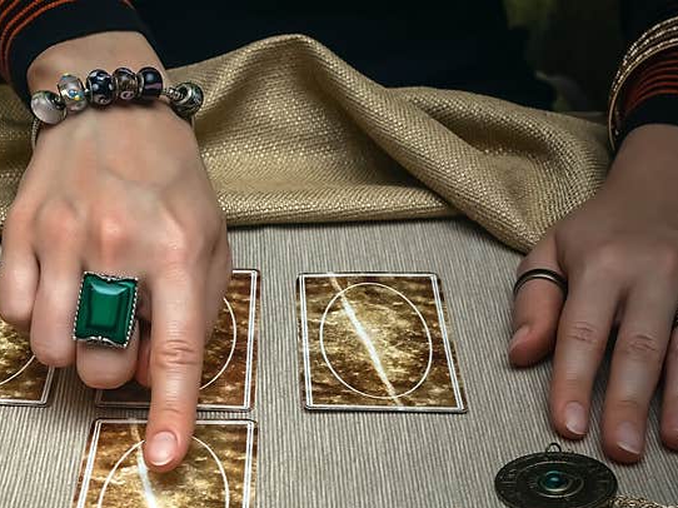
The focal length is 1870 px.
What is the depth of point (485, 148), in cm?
91.2
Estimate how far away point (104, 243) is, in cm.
73.7
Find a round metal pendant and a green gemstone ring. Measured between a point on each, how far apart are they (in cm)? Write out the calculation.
Round metal pendant: pixel (556, 484), depth ~ 70.2 cm
Green gemstone ring: pixel (105, 309), depth ~ 72.5 cm
Difference across the image ~ 18.3 cm
Depth difference = 72.5 - 70.2 = 2.3 cm
Total distance = sqrt(difference across the image**2 + depth difference**2) = sqrt(18.3**2 + 2.3**2) = 18.4 cm
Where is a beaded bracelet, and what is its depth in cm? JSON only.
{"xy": [110, 94], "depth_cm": 79.3}
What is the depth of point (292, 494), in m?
0.708
